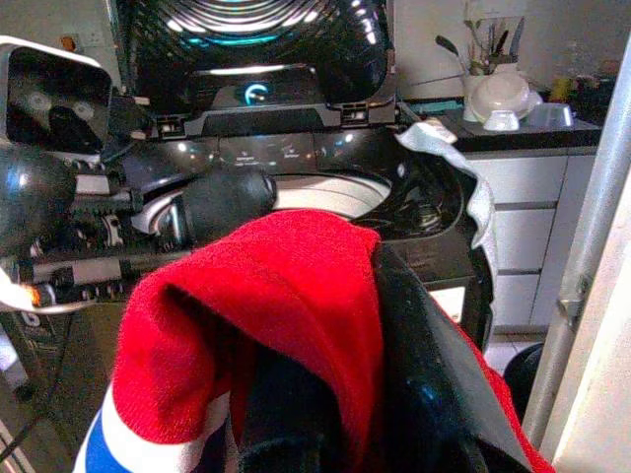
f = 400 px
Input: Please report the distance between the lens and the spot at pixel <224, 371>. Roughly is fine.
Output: 0.07 m
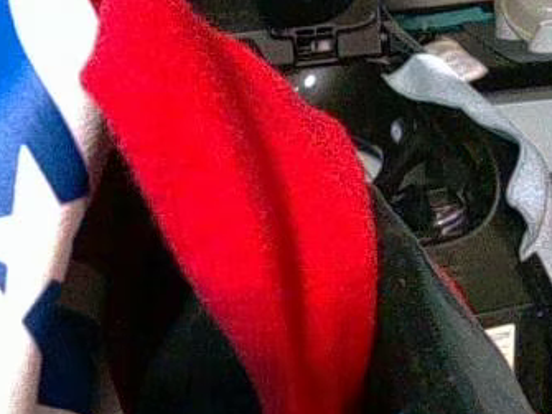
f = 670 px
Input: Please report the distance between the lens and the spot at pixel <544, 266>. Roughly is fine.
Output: 0.42 m
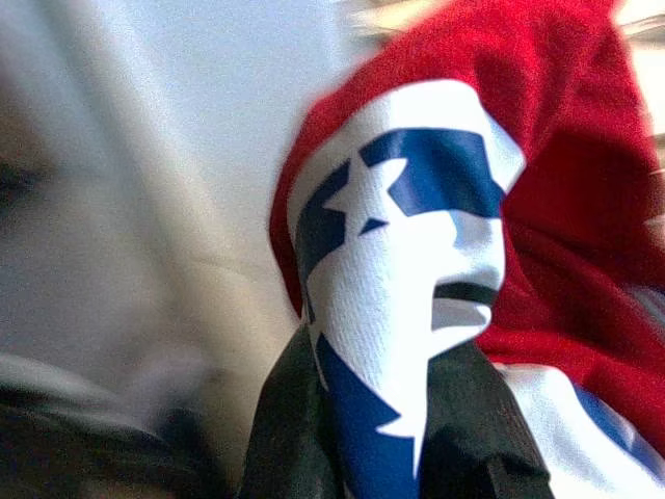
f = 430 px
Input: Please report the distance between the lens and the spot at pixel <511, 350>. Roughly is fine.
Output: 0.10 m
